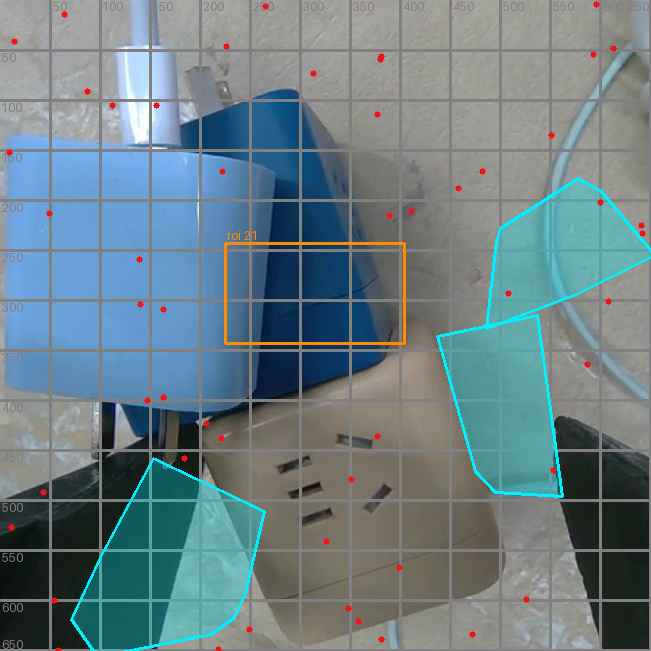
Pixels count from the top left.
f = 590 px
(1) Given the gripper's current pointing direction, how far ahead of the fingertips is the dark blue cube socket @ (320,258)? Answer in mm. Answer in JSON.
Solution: {"estimate_mm": 9}
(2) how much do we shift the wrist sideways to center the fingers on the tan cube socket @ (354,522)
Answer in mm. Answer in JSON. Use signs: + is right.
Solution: {"right_mm": -4}
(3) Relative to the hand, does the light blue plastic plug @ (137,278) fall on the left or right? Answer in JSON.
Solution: {"estimate": "left"}
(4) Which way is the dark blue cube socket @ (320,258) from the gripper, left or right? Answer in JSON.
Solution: {"estimate": "left"}
